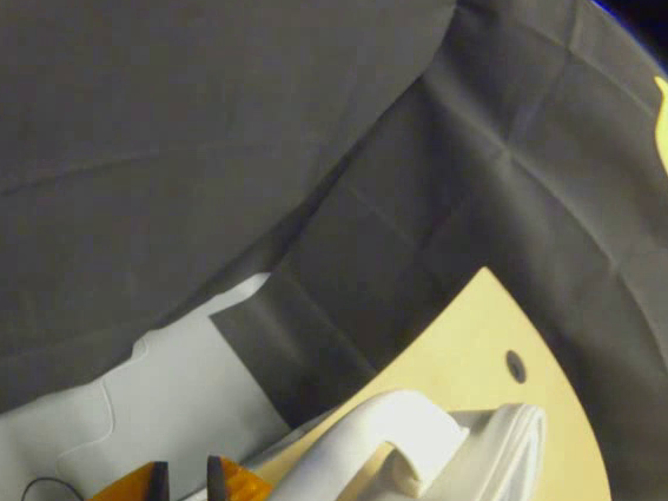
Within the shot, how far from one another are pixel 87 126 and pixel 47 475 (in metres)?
1.065

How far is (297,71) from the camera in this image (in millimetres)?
667

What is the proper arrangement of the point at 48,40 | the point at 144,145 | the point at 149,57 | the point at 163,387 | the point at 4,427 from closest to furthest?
the point at 48,40, the point at 149,57, the point at 144,145, the point at 4,427, the point at 163,387

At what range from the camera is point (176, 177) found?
64.3 centimetres

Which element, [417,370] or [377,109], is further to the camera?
[377,109]

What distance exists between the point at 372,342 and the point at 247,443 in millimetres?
591

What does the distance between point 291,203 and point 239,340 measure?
72.3 cm

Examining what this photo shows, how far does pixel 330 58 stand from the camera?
2.305 feet

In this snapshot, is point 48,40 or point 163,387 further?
point 163,387

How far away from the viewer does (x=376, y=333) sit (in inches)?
48.02

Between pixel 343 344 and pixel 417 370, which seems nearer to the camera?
pixel 417 370

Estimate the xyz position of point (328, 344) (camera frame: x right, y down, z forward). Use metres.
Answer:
(-0.011, 0.382, 1.342)

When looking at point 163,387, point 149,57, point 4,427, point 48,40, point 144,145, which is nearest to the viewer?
point 48,40

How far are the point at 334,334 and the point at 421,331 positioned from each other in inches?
13.71

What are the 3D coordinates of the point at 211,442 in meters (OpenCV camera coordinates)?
(-0.368, 0.731, 1.063)

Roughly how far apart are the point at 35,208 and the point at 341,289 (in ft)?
3.224

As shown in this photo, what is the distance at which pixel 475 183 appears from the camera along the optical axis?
953 millimetres

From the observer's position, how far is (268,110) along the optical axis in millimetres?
696

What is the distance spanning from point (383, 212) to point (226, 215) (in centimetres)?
49.0

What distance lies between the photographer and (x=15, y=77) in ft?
0.927

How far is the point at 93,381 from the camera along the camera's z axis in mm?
971

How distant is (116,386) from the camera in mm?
1015

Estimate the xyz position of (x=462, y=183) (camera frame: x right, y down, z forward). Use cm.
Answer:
(36.1, -20.9, 97.4)
